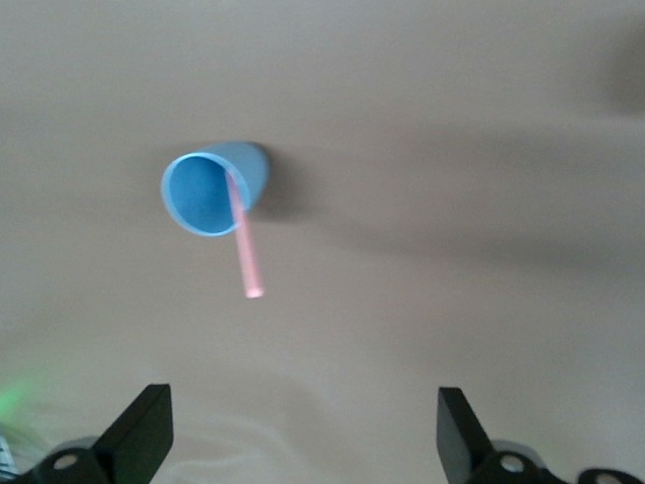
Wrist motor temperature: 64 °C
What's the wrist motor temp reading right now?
The wrist motor temperature reads 64 °C.

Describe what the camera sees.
A blue cup lies on its side on a pale greyish surface with a pink stick-like object poking out of it, and black gripper parts show at the bottom corners.

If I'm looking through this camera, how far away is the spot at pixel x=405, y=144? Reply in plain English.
About 46 centimeters.

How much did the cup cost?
Can't tell from a photo.

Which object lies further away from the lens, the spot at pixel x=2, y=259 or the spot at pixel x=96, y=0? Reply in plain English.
Farther: the spot at pixel x=2, y=259

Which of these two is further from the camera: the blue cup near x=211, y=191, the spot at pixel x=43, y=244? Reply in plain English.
The spot at pixel x=43, y=244 sits farther back.

